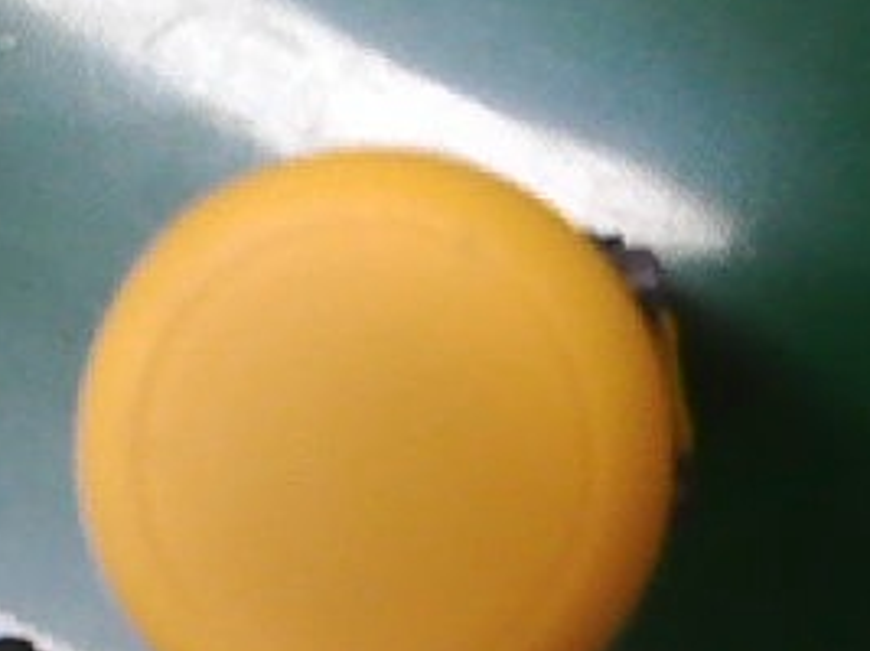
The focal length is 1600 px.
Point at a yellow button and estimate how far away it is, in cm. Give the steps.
Location: (382, 388)
Endpoints: (79, 457), (672, 457)
Apparent span = 672 - 79 = 593 px
True span ≈ 3.6 cm
Depth = focal length × true span / apparent span = 1600 × 3.6 / 593 = 9.7 cm
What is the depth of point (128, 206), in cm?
17.6
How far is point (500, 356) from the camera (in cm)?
9.5
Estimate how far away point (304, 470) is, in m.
0.10
